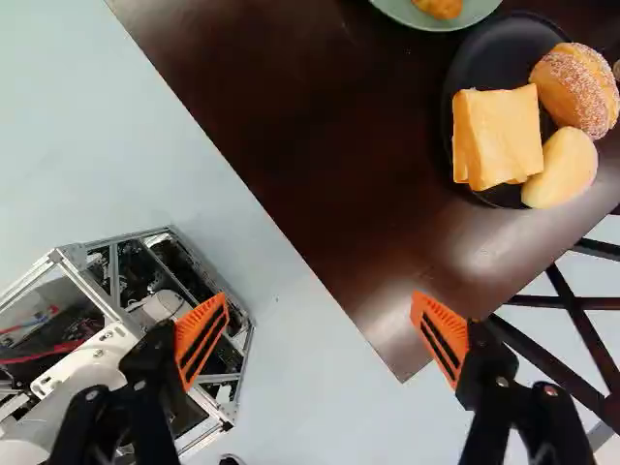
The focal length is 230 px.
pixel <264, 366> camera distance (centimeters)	111.9
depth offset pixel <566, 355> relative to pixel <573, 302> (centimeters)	87.8
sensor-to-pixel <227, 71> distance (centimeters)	25.7
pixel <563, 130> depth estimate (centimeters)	29.6
